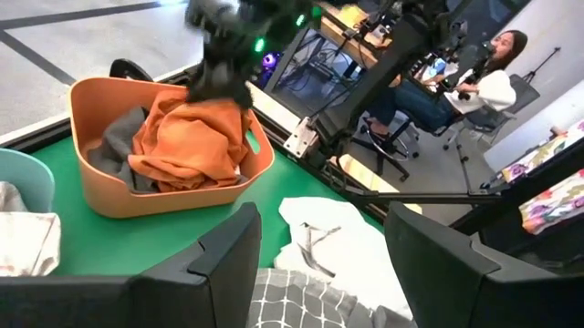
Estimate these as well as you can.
Question: How should I move, left or right, to get my gripper in line with the rust-orange towel near (189, 145)?
Answer: Left.

Question: How far is the rust-orange towel near (189, 145) beyond where the jaws currently end, along the gripper axis?
Answer: About 31.8 centimeters.

Question: The gripper tips — how far from the teal basket near (25, 171)?
Answer: About 36.1 centimeters.

Question: what's the forward distance to the dark grey towel near (108, 156) from the fingertips along the approach axis
Answer: About 30.1 centimeters.

Question: Relative to the gripper, is the dark grey towel near (108, 156) on the left?
Answer: Yep.

